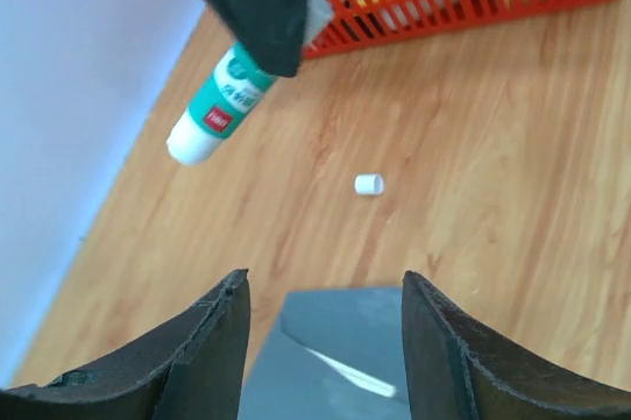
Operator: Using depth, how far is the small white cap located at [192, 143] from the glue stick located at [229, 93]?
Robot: About 1.0 inches.
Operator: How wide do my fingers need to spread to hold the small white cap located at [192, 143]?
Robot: About 0.6 inches.
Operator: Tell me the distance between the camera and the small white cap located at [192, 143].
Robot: About 7.3 inches.
